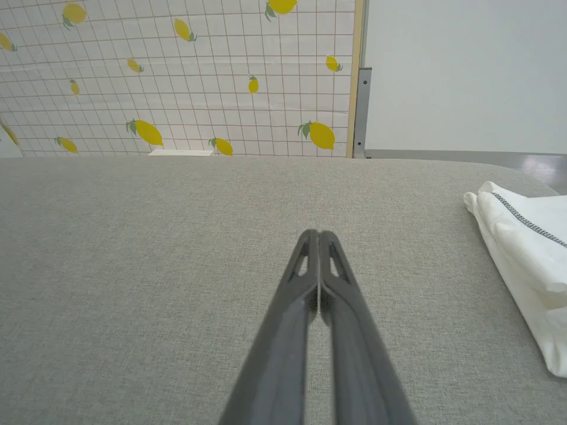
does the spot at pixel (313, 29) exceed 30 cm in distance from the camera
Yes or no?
Yes.

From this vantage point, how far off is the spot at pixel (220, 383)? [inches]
The spot at pixel (220, 383) sits about 7.5 in away.

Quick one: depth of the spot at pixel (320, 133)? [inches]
Its depth is about 36.7 in.

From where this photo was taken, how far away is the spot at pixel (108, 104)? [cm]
99.2 cm from the camera.

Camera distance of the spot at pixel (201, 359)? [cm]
I'd say 20.4 cm.

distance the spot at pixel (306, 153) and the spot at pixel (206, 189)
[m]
It comes to 0.656 m.

